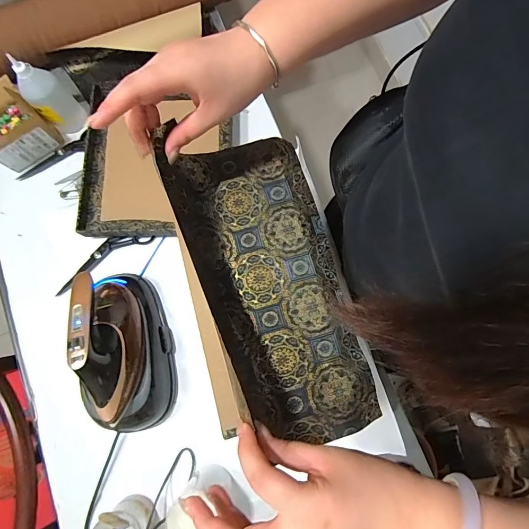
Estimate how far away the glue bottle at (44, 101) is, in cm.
75.8
